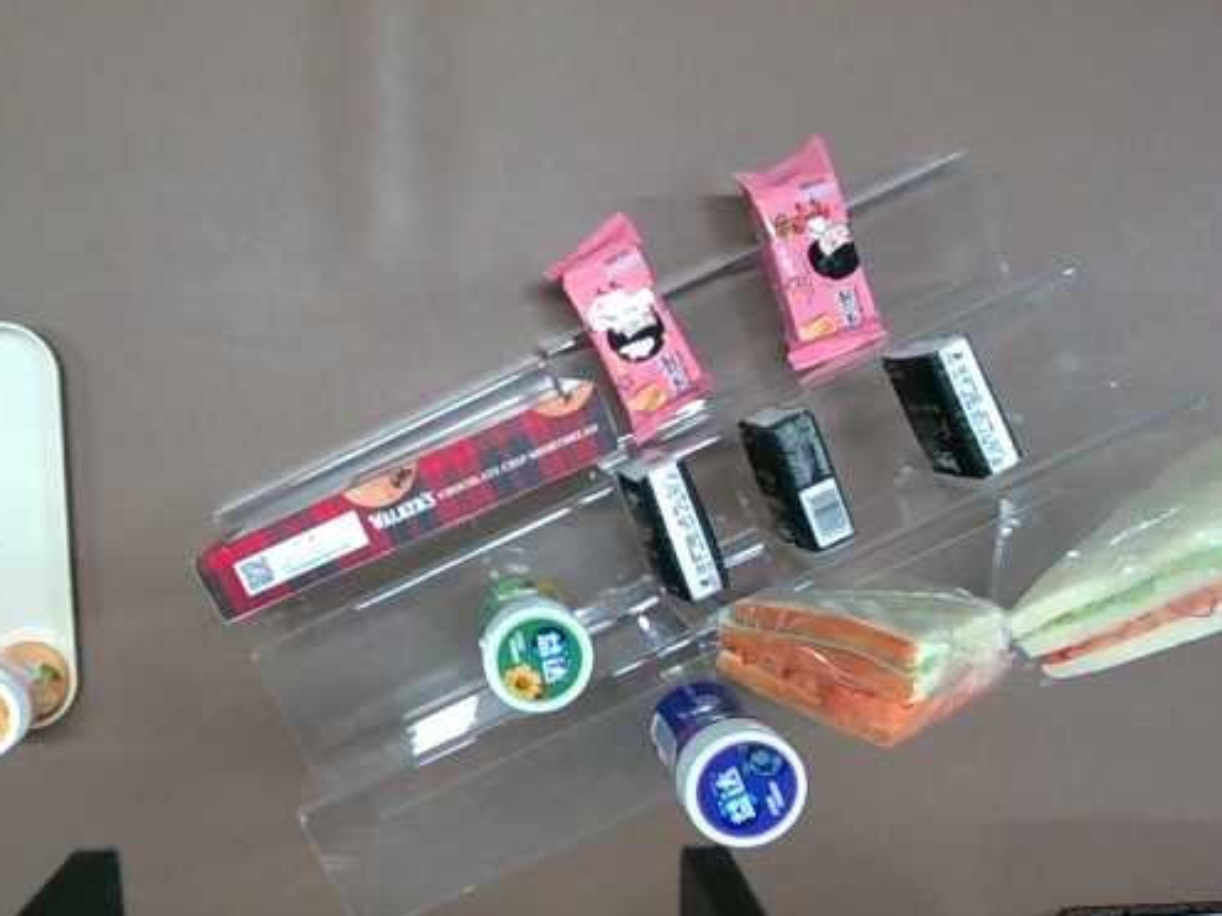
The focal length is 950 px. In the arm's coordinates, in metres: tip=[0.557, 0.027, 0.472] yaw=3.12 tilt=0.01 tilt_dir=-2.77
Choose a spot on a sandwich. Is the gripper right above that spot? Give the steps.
Sandwich: pixel (880, 665)
Spot straight below the gripper: (452, 520)
Error right in the image ≈ 0.182 m
Error up in the image ≈ -0.038 m
Image right, in the arm's axes = (cos(yaw), sin(yaw)) = (cos(3.12), sin(3.12)) = (-1.000, 0.022)
Image up, in the arm's axes = (-sin(yaw), cos(yaw)) = (-0.022, -1.000)
Move = error right * image right + error up * image up = 0.182 * (-1.000, 0.022) + (-0.038) * (-0.022, -1.000) = (-0.181, 0.042) m
Goal = tip + move = (0.557, 0.027) + (-0.181, 0.042) = (0.376, 0.069) m
Length of the move = sqrt((-0.181)^2 + 0.042^2) = 0.186 m
Lined up (within 0.02 m)? 0.186 >= 0.02, so no
